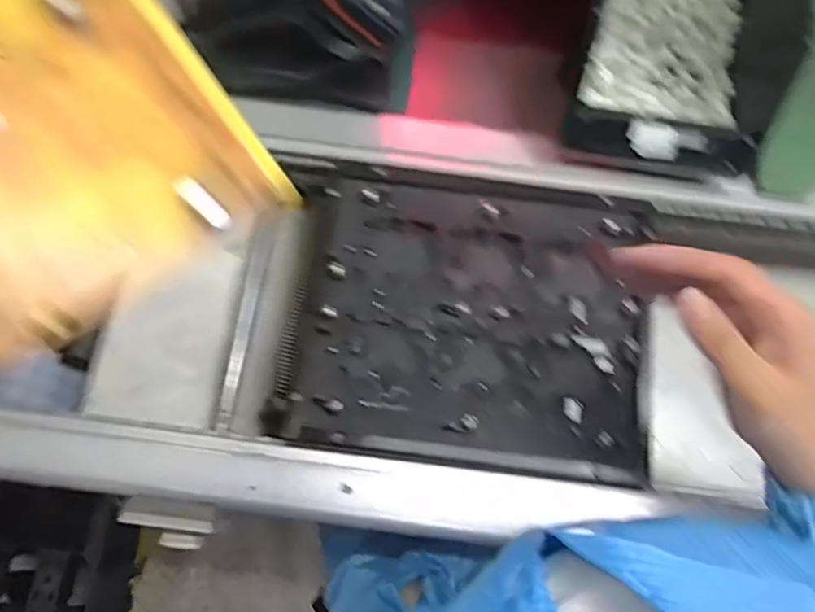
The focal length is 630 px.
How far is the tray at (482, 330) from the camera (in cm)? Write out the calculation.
Opposite edges: (295, 310), (639, 355)
Physical span: about 27.2 cm
Span in the image = sqrt((639 - 295)^2 + (355 - 310)^2) = 347 px
Distance = focal length * physical span / span in the image = 630 * 27.2 / 347 = 49.4 cm
